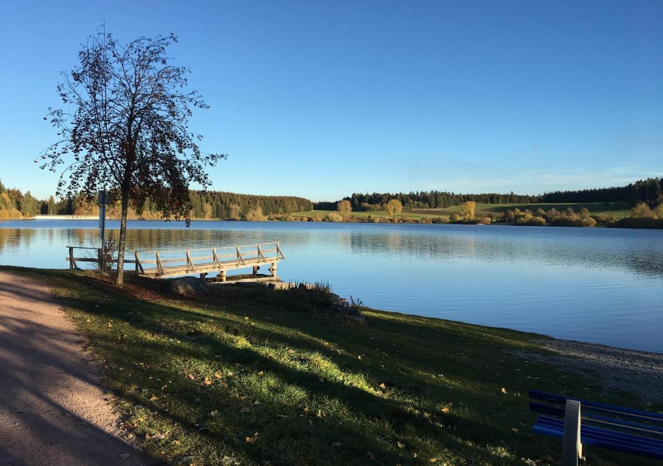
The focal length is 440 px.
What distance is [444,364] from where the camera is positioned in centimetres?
935

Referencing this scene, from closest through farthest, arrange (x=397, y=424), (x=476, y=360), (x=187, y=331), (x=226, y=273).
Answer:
1. (x=397, y=424)
2. (x=187, y=331)
3. (x=476, y=360)
4. (x=226, y=273)

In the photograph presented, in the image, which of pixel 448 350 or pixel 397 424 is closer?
pixel 397 424

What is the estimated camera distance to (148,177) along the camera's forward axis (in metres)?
12.6

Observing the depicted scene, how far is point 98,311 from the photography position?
9.52 metres

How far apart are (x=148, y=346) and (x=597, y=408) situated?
635 centimetres

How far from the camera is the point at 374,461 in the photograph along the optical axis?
426cm

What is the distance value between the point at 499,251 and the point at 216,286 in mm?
40922

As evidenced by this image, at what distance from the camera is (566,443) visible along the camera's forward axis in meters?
3.64

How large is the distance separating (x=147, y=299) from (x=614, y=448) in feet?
35.8

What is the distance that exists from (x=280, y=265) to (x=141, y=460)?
34.1 meters

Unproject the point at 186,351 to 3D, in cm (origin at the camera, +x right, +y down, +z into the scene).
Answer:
(-231, 189, 707)

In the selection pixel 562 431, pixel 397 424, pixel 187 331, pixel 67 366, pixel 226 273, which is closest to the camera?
pixel 562 431

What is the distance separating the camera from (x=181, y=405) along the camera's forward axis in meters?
5.16

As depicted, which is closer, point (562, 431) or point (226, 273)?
point (562, 431)

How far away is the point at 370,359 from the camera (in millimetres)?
8422

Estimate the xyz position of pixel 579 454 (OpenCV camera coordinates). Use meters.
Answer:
(2.17, 1.94, 3.88)

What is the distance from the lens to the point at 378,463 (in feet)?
13.9

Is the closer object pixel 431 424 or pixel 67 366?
pixel 431 424

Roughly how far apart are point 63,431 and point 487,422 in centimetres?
485

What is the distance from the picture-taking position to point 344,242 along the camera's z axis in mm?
64875

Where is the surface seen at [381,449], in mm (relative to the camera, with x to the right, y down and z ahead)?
(508, 2205, 4516)

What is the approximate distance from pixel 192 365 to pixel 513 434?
4384mm
